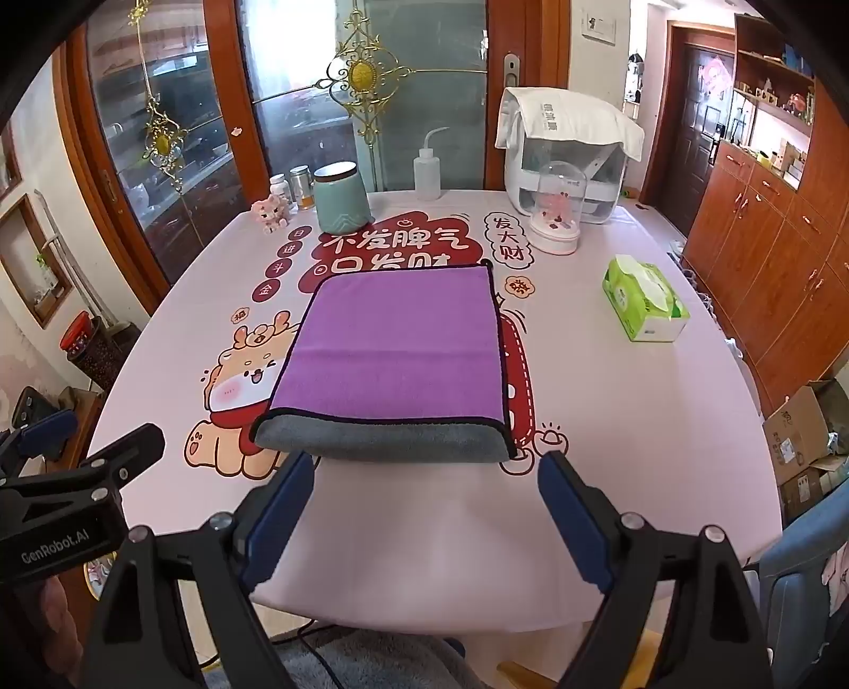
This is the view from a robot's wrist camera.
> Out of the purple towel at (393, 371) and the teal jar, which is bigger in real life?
the purple towel
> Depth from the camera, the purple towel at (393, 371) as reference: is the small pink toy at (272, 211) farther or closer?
farther
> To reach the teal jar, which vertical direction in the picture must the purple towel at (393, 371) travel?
up
